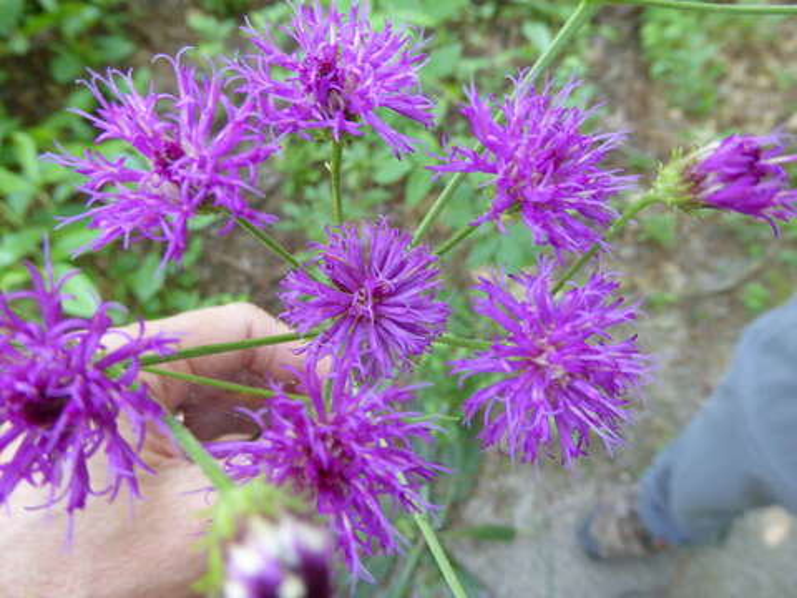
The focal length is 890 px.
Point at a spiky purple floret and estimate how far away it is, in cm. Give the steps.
Location: (168, 158)
Opposite edges: (63, 221), (259, 127)
Apparent span = √((259 - 63)² + (221 - 127)²) = 217 px
Actual span ≈ 3.0 cm
Depth = focal length · actual span / apparent span = 890 · 3.0 / 217 = 12.3 cm
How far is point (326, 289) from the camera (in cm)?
12.5
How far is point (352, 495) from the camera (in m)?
0.118
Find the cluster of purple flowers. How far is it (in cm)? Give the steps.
Location: (341, 455)
Opposite edges: (244, 411), (429, 505)
Apparent span = √((429 - 244)² + (505 - 411)²) = 208 px
Actual span ≈ 2.8 cm
Depth = focal length · actual span / apparent span = 890 · 2.8 / 208 = 12.0 cm
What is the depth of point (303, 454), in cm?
11.8
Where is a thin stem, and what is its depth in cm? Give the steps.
Location: (224, 348)
Opposite edges: (141, 361), (316, 333)
Apparent span = √((316 - 141)² + (361 - 333)²) = 177 px
Actual span ≈ 2.3 cm
Depth = focal length · actual span / apparent span = 890 · 2.3 / 177 = 11.6 cm
